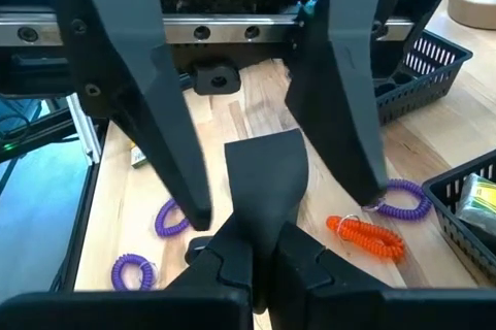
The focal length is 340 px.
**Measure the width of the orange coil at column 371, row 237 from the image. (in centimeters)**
The true width of the orange coil at column 371, row 237 is 2.2 cm.

